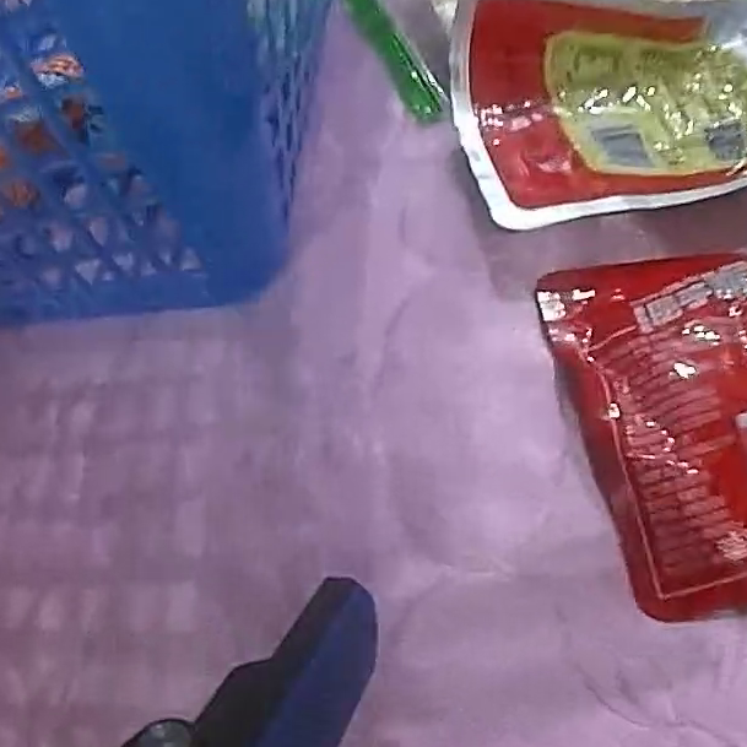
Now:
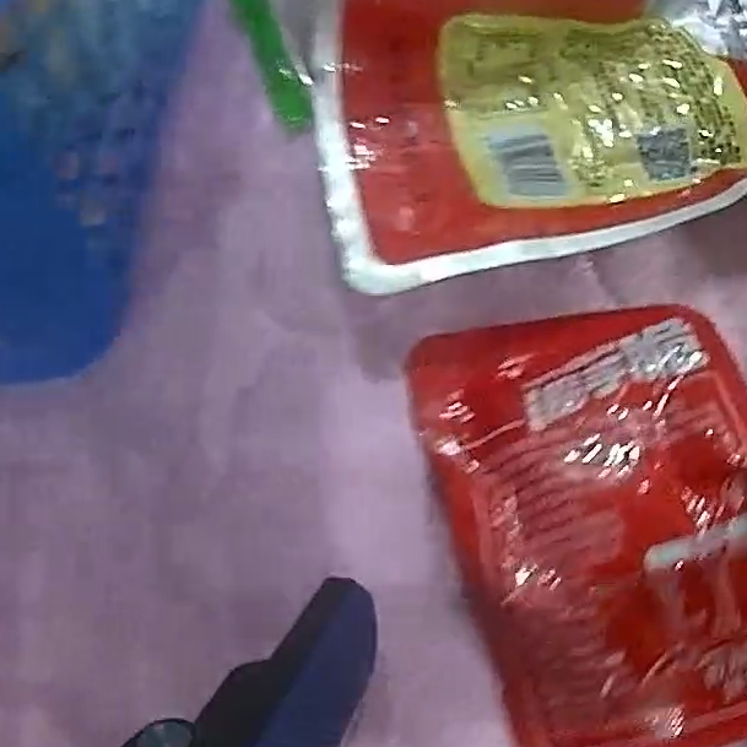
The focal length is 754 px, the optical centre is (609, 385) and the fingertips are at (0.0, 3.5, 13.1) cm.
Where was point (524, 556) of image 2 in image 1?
[638, 425]
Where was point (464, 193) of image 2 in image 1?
[574, 162]
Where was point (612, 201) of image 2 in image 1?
[688, 173]
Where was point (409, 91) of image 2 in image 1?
[524, 88]
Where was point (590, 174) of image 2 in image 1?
[669, 154]
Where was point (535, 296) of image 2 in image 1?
[633, 241]
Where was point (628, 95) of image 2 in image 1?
[693, 97]
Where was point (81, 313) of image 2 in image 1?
[256, 247]
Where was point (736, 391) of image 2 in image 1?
out of view
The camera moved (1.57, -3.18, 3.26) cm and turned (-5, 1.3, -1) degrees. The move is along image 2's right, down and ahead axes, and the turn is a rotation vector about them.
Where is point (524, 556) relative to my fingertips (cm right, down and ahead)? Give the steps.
Match in image 1: (638, 425)
Lens distortion: small
Without the rotation = (638, 425) rotated by (5, -1.3, 1) degrees = (621, 359)
Shift in y = 359 − 556 = -197 px
Pixels from centre = 359 − 385 = -26 px
Depth = (focal length × move down − pixels from centre × move ahead) / shift = (754 × (-3.18) − (-26) × 3.26) / (-197) = (-2397.72 − (-84.76)) / (-197) = -2312.96 / (-197) = 11.7 cm
Right of the camera = (x − centre x) × depth / focal length = (524 − 609) × 11.7 / 754 = -1.3 cm
Down from the camera = (y − centre y) × depth / focal length = (556 − 385) × 11.7 / 754 = 2.7 cm
Offset = (right, down, depth) − fingertips = (-1.3, 2.7, 11.7) − (0.0, 3.5, 13.1) = (-1.3, -0.8, -1.4) cm
Would the fingertips close on that exact spot? maybe
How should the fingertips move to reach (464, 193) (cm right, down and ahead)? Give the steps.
Match in image 1: (574, 162)
Lens distortion: small
Without the rotation = (574, 162) rotated by (5, -1.3, 1) degrees = (560, 87)
Shift in y = 87 − 193 = -106 px
Pixels from centre = 87 − 385 = -298 px
Depth = (focal length × move down − pixels from centre × move ahead) / shift = (754 × (-3.18) − (-298) × 3.26) / (-106) = (-2397.72 − (-971.48)) / (-106) = -1426.24 / (-106) = 13.5 cm
Right of the camera ≈ -2.7 cm
Down from the camera ≈ -3.6 cm
Offset = (right, down, depth) − fingertips = (-2.7, -3.6, 13.5) − (0.0, 3.5, 13.1) = (-2.7, -7.1, 0.4) cm
Would the fingertips close on that exact spot? no
